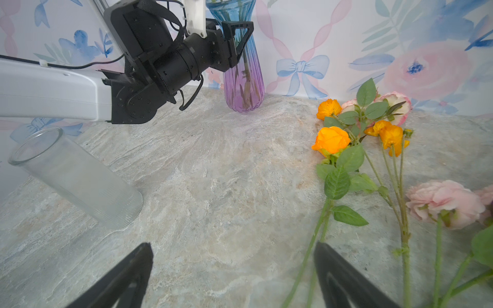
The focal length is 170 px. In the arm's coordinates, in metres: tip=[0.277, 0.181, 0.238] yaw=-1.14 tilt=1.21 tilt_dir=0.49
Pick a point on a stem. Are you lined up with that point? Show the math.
Stem: pixel (293, 290)
Going straight down, the gripper lands at: (254, 295)
Error right in the image: about 0.059 m
Error up in the image: about 0.005 m
Image right, in the arm's axes = (cos(yaw), sin(yaw)) = (cos(-1.14), sin(-1.14)) = (0.418, -0.909)
Image up, in the arm's axes = (-sin(yaw), cos(yaw)) = (0.909, 0.418)
Move = error right * image right + error up * image up = 0.059 * (0.418, -0.909) + 0.005 * (0.909, 0.418) = (0.029, -0.052) m
Goal = tip + move = (0.277, 0.181) + (0.029, -0.052) = (0.306, 0.129) m
Distance to move = sqrt(0.029^2 + (-0.052)^2) = 0.060 m
Lined up (within 0.02 m)? 0.060 >= 0.02, so no
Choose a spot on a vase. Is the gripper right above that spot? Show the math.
Vase: pixel (244, 81)
Going straight down, the gripper lands at: (254, 295)
Error right in the image: about 0.014 m (measured in the arm's xy plane; from this camera angle, the point appears left of the landing spot)
Error up in the image: about 0.353 m
Image right, in the arm's axes = (cos(yaw), sin(yaw)) = (cos(-1.14), sin(-1.14)) = (0.418, -0.909)
Image up, in the arm's axes = (-sin(yaw), cos(yaw)) = (0.909, 0.418)
Move = error right * image right + error up * image up = 0.014 * (0.418, -0.909) + 0.353 * (0.909, 0.418) = (0.327, 0.135) m
Goal = tip + move = (0.277, 0.181) + (0.327, 0.135) = (0.604, 0.316) m
Distance to move = sqrt(0.327^2 + 0.135^2) = 0.354 m
Lined up (within 0.02 m)? 0.354 >= 0.02, so no
